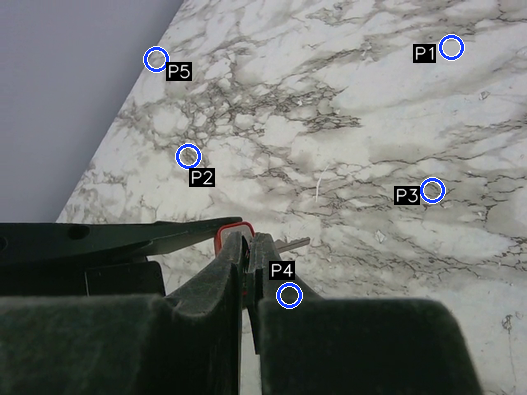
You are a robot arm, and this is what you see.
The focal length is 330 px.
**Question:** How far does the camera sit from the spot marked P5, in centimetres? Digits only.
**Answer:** 67.1

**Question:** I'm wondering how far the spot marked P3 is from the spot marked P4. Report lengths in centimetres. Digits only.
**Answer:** 22.3

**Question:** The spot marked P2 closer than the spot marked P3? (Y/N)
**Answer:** N

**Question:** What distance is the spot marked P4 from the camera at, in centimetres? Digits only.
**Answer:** 7.8

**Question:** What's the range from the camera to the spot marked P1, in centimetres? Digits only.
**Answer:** 29.9

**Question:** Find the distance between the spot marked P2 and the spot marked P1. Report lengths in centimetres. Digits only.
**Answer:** 33.9

